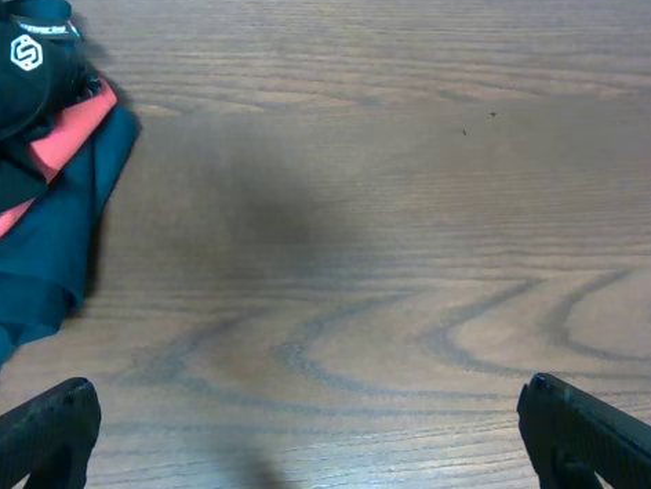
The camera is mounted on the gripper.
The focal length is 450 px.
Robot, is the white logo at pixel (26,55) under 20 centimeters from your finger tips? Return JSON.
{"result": false}
